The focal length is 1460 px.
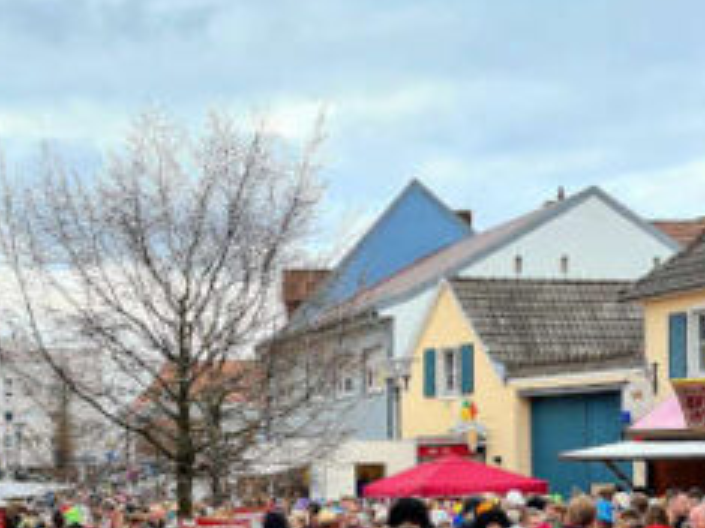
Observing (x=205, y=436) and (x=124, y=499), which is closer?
(x=205, y=436)

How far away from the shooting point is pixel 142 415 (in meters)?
19.6

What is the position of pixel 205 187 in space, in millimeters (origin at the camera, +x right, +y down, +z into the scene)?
(-1965, -1005, 19608)

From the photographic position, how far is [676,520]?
15.7 metres

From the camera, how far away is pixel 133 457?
2245 centimetres

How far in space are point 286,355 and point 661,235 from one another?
30.8 m

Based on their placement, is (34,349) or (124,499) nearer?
(34,349)

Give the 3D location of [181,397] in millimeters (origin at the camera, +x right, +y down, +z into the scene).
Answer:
(-2181, 1707, 18492)

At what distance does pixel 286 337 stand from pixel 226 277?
1.34m

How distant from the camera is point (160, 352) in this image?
1933 cm

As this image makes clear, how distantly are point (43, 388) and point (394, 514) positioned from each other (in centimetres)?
905

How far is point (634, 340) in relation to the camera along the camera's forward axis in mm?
40093

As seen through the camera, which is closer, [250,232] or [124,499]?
[250,232]

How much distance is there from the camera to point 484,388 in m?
38.5

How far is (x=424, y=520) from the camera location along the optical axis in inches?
568

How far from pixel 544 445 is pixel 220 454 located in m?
18.1

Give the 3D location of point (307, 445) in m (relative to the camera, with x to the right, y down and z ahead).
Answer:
(-0.68, 2.74, 21.85)

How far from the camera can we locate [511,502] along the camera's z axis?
18.1 metres

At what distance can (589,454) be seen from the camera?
74.2 ft

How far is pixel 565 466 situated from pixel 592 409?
169 cm

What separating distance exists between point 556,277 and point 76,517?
107 ft
